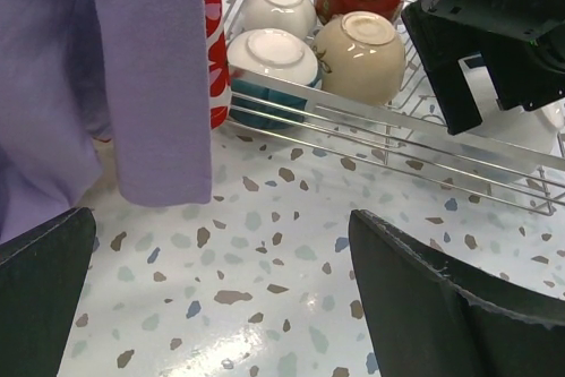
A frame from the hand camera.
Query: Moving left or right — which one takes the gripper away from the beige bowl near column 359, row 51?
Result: left
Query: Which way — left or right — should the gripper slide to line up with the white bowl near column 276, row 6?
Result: right
